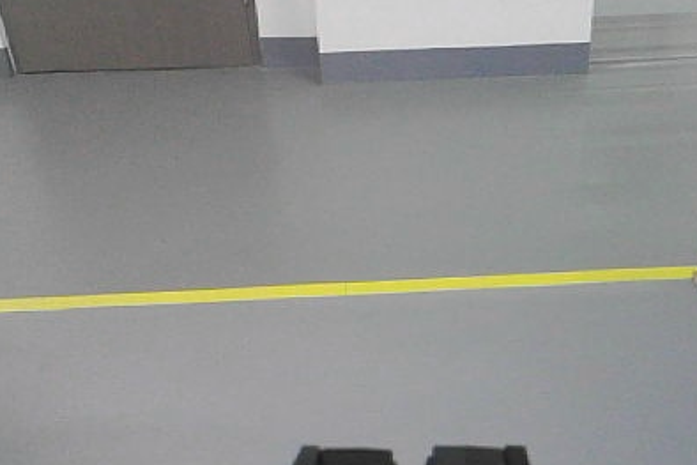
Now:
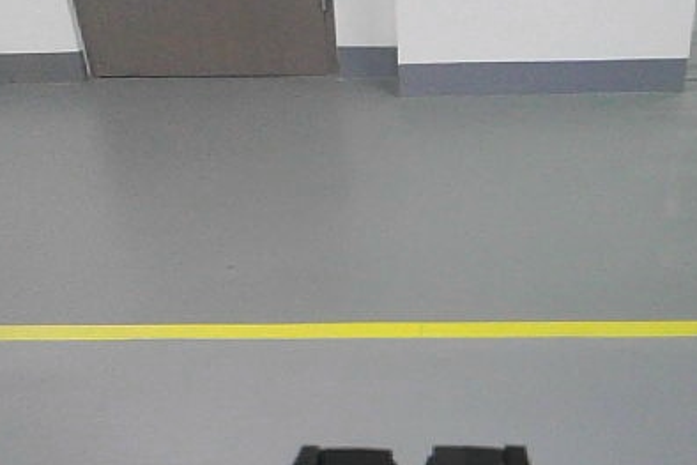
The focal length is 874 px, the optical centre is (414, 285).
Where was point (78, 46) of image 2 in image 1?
[3, 44]
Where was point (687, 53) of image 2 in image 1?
[588, 38]
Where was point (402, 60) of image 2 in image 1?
[323, 50]
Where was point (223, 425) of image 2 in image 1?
[163, 376]
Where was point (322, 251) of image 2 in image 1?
[252, 224]
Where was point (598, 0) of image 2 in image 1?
out of view
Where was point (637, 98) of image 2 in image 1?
[545, 80]
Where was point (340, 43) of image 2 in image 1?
[263, 34]
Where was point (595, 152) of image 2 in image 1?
[505, 129]
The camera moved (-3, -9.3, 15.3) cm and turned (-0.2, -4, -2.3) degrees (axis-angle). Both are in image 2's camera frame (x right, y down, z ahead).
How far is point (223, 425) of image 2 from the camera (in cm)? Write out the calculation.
In image 1: (163, 376)
Lens distortion: small
With the camera's turn undone = (163, 376) rotated by (0.2, 4, 2.3) degrees = (225, 363)
Shift in y = 363 - 425 = -62 px
Pixels from centre = 363 - 285 = 78 px
Depth = (focal length * move down - pixels from centre * move ahead) / shift = (874 * (-9.3) - 78 * 15.3) / (-62) = (-8128.2 - 1193.4) / (-62) = -9321.6 / (-62) = 150.3 cm
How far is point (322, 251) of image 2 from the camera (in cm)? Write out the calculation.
In image 1: (252, 224)
Lens distortion: small
With the camera's turn undone = (252, 224) rotated by (0.2, 4, 2.3) degrees = (317, 216)
Shift in y = 216 - 251 = -35 px
Pixels from centre = 216 - 285 = -69 px
Depth = (focal length * move down - pixels from centre * move ahead) / shift = (874 * (-9.3) - (-69) * 15.3) / (-35) = (-8128.2 - (-1055.7)) / (-35) = -7072.5 / (-35) = 202.1 cm
